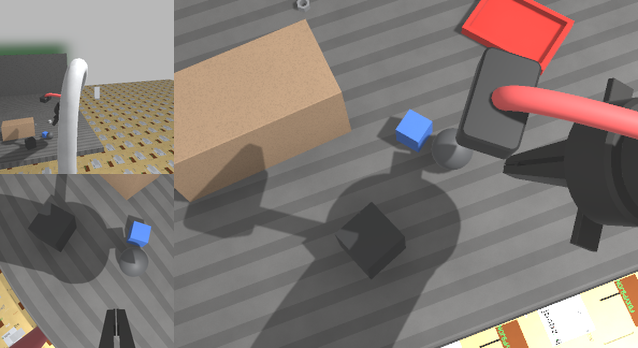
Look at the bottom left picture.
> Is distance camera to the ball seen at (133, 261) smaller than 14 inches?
Yes.
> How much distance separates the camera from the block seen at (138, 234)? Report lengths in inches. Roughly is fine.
9 inches.
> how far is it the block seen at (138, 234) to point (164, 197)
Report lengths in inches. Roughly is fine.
4 inches.
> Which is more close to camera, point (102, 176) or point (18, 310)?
Point (102, 176).
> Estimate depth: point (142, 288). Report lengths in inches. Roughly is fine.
9 inches.
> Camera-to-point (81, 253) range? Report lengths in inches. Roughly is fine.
10 inches.
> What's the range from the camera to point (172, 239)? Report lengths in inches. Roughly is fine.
10 inches.
